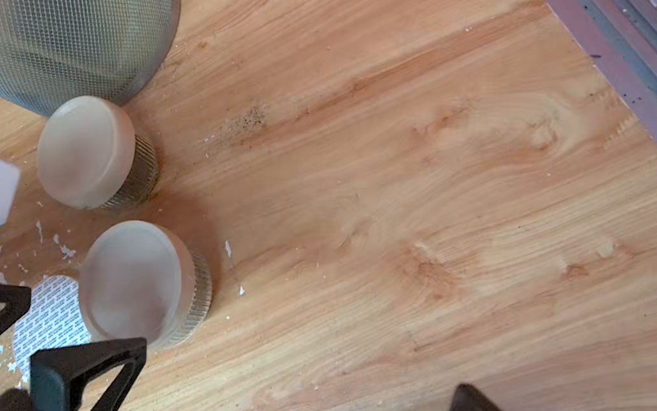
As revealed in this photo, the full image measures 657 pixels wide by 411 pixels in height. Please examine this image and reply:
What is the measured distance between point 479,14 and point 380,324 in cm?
23.9

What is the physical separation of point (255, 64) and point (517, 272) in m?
0.255

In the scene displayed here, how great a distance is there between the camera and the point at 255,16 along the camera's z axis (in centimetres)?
39.9

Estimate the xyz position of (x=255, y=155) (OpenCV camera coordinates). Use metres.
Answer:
(-0.065, -0.041, 0.365)

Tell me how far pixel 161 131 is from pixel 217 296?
0.512 feet

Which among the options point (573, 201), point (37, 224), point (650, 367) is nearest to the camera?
point (650, 367)

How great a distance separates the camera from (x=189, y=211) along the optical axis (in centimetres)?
36.2

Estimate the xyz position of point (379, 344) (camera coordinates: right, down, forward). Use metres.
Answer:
(0.031, 0.087, 0.318)

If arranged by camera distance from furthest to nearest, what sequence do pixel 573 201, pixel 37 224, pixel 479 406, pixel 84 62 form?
pixel 37 224
pixel 84 62
pixel 573 201
pixel 479 406

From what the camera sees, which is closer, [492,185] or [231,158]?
[492,185]

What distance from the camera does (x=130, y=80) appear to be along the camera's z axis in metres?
0.382

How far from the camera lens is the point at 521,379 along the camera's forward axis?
0.303 meters

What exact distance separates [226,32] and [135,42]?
0.088 metres

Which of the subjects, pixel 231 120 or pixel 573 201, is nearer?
pixel 573 201

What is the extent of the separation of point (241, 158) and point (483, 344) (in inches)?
8.49

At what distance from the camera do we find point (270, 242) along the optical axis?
1.133 ft

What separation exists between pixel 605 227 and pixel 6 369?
1.564 feet

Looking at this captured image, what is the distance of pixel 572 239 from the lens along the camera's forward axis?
319mm

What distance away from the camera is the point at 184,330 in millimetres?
312

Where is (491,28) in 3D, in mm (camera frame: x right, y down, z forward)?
(124, -131, 361)

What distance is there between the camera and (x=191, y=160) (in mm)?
373

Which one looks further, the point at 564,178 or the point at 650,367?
the point at 564,178

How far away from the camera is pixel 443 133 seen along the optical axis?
0.346 meters
